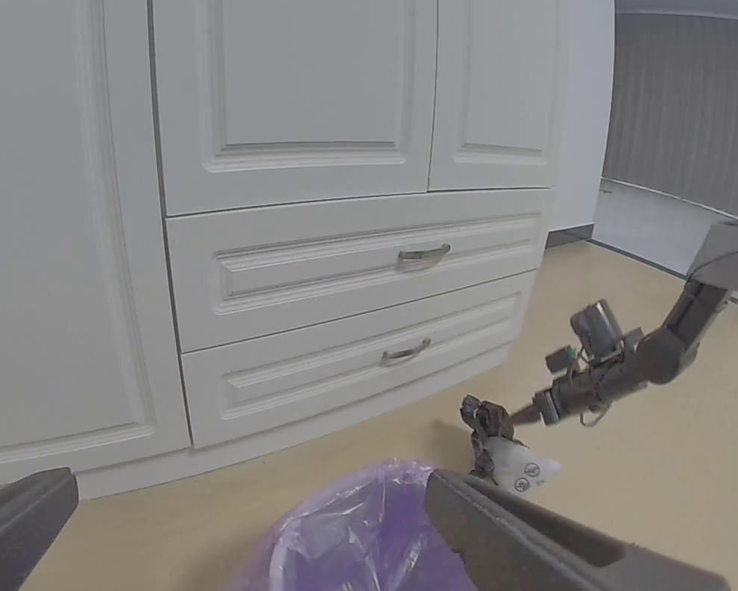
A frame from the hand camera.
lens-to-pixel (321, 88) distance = 17 inches
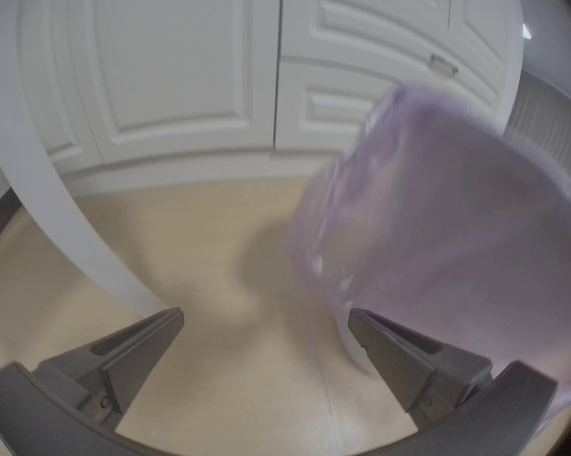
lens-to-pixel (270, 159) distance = 16 inches
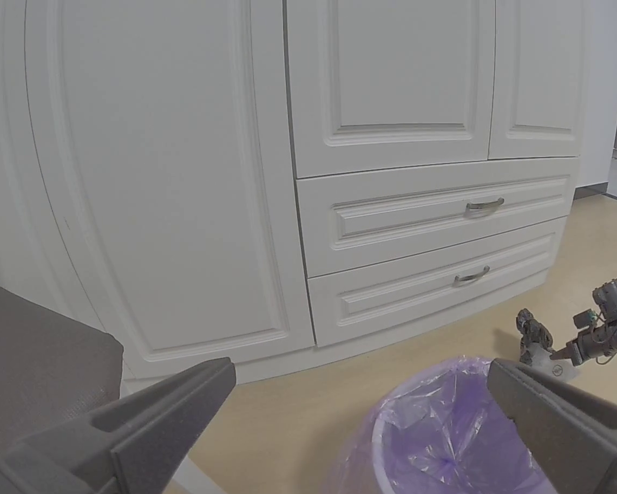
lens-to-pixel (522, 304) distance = 27 inches
